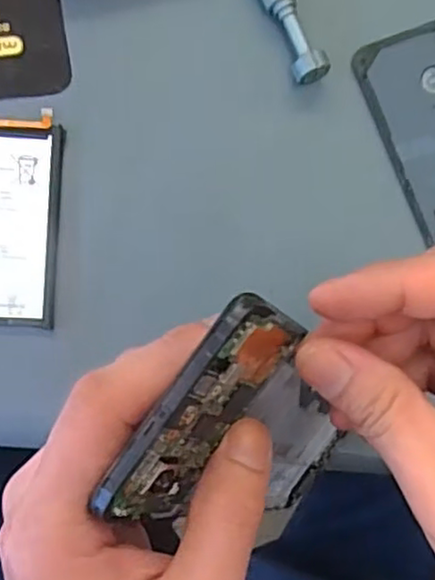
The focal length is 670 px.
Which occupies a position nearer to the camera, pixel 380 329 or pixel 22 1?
pixel 380 329

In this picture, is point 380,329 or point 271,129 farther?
point 271,129

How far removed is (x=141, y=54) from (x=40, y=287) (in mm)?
126

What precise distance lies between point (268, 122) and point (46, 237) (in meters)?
0.124

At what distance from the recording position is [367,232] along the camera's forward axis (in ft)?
1.107

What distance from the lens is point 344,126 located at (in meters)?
0.339

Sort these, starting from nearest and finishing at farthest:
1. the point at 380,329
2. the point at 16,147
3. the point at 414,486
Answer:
the point at 414,486, the point at 380,329, the point at 16,147

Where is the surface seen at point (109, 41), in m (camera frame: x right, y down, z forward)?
(-0.053, -0.121, 0.338)

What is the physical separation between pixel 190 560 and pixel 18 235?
184 mm

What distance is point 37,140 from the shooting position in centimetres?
32.2

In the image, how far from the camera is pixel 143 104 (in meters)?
0.337

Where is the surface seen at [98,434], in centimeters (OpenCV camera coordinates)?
(-3.1, 3.8, 17.8)

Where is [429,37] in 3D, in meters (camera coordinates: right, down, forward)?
(0.108, -0.128, 0.343)

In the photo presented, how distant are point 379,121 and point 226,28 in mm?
89

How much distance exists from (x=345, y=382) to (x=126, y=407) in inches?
2.47

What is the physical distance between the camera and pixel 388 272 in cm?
18.2

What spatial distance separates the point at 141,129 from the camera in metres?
0.336

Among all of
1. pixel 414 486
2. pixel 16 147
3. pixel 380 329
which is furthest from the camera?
pixel 16 147

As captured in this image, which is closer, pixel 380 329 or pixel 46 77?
pixel 380 329

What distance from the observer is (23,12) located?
1.097 feet

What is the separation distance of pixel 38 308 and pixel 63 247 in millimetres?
32

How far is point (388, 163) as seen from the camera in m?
0.336

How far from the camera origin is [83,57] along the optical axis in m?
0.334
